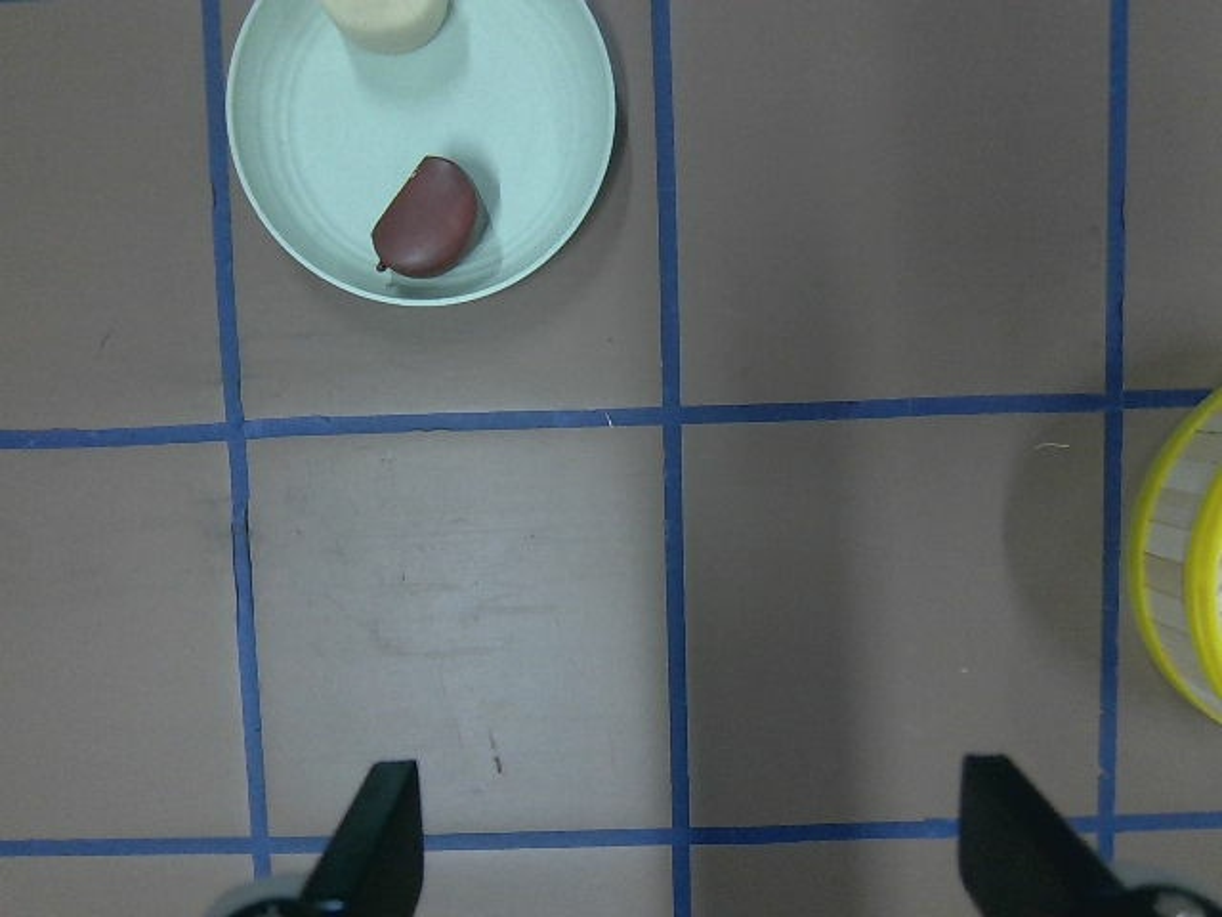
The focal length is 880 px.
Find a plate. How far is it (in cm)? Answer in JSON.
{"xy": [556, 115], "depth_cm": 47.1}
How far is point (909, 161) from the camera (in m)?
0.47
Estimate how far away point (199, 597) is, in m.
0.49
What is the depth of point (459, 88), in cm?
47.2
